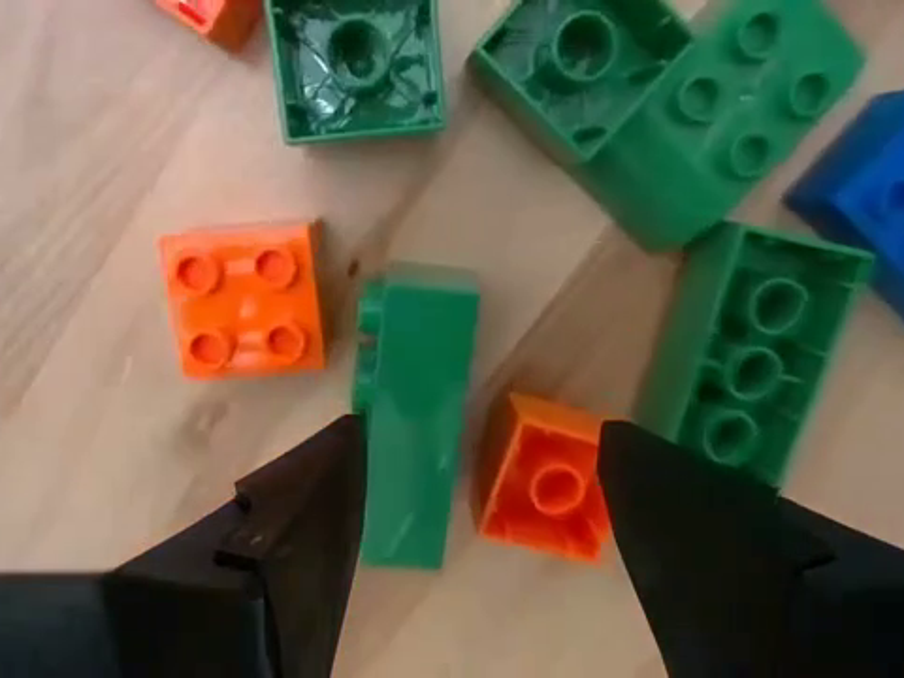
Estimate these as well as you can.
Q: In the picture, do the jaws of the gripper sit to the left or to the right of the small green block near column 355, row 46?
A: right
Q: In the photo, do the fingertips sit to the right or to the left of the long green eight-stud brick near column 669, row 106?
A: left
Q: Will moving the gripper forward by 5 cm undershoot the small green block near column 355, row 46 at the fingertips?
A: No.
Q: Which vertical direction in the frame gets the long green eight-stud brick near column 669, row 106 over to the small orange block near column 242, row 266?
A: down
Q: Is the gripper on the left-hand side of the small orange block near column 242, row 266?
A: No.
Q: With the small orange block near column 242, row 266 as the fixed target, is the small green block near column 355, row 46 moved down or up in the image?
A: down
